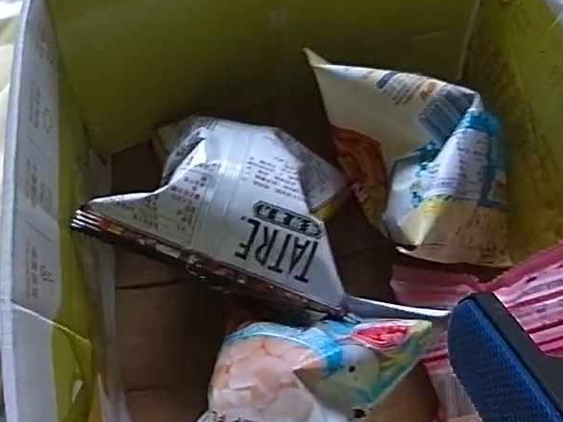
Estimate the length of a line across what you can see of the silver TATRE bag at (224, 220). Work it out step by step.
Real size ~ 7.2 cm
Opposite edges: (205, 275), (259, 126)
Size in pixels = sqrt((259 - 205)**2 + (275 - 126)**2) = 158 px
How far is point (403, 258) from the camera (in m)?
0.282
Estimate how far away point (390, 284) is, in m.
0.305
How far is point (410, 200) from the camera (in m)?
0.247
